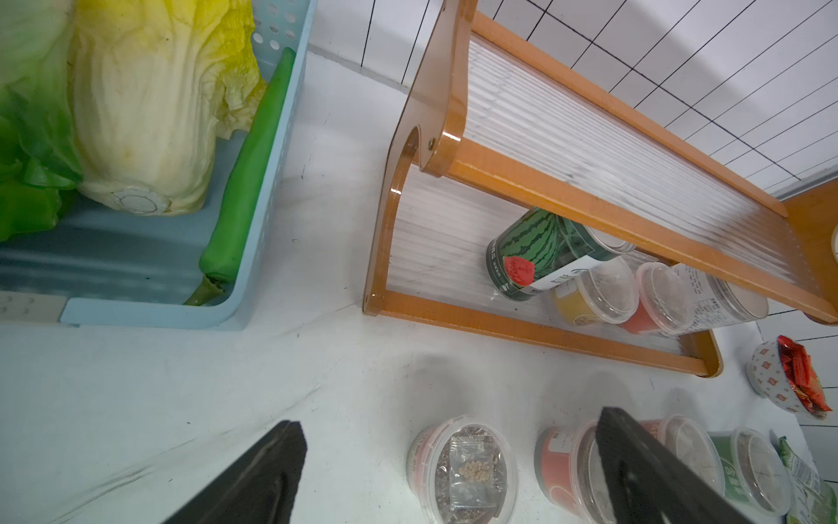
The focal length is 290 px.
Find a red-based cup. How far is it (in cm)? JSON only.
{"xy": [657, 299], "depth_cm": 32.6}
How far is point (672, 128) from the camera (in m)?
0.485
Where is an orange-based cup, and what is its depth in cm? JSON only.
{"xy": [594, 290], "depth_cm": 29.0}
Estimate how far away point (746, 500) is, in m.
0.308
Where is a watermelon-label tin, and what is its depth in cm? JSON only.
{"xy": [540, 254], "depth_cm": 25.2}
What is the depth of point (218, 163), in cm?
25.3
